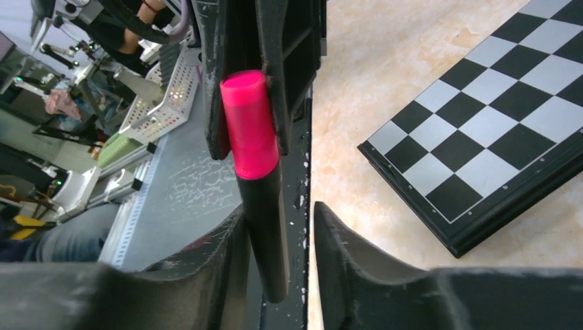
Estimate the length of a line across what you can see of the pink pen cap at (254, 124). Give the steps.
Real span ≈ 1.5 cm
Edges: (228, 129), (272, 121)
Apparent span = √((272 − 228)² + (129 − 121)²) = 45 px
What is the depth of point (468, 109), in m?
0.30
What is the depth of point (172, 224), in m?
0.59
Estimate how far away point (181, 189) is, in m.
0.64
